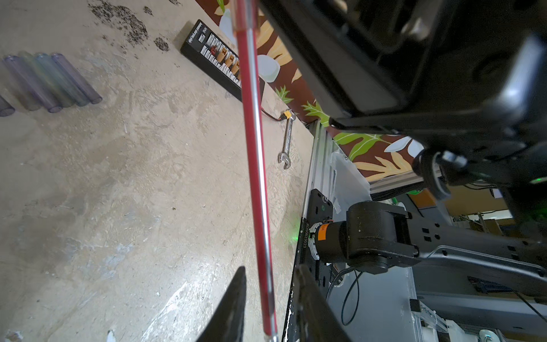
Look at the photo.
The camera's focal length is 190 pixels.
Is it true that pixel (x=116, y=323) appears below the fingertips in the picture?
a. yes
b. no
a
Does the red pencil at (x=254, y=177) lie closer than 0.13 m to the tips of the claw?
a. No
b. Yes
b
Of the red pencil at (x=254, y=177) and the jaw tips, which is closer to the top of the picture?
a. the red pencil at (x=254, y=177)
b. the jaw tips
a
